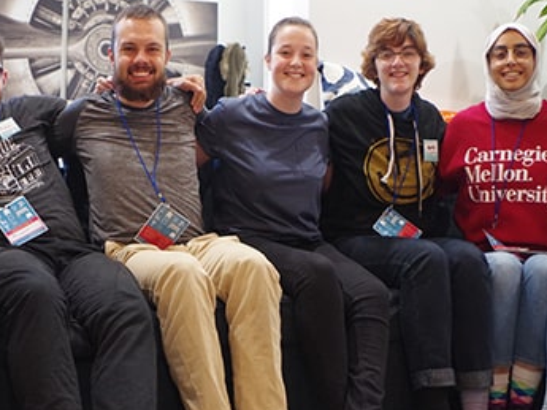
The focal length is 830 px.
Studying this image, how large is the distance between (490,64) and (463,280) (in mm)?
755

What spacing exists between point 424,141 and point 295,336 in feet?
2.64

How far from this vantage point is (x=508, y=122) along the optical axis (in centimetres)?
259

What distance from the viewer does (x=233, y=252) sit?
201 cm

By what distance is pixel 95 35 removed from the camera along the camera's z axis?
19.6 ft

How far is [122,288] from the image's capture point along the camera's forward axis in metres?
1.80

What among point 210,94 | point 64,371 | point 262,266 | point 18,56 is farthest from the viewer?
point 18,56

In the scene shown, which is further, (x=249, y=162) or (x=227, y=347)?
(x=249, y=162)

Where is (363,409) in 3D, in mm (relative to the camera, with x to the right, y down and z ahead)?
(209, 479, 1975)

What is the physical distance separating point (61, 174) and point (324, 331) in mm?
839

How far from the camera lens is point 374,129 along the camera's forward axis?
101 inches

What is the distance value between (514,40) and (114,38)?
120 centimetres

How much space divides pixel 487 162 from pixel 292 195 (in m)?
0.61

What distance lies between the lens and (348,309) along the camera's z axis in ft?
6.93

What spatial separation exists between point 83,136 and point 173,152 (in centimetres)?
25

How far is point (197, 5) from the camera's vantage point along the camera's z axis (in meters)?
6.44

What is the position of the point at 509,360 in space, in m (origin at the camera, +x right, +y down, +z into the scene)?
(0.63, 0.42, 2.29)

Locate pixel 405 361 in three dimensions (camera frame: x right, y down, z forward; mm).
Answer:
(347, 417, 2252)

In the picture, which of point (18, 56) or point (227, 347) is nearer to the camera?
point (227, 347)

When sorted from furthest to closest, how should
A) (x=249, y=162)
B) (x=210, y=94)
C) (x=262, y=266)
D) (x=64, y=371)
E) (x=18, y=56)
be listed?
(x=18, y=56) > (x=210, y=94) > (x=249, y=162) > (x=262, y=266) > (x=64, y=371)

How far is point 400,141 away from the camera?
2.56 metres

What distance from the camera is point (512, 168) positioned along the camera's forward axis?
252cm

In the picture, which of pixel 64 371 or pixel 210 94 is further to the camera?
pixel 210 94
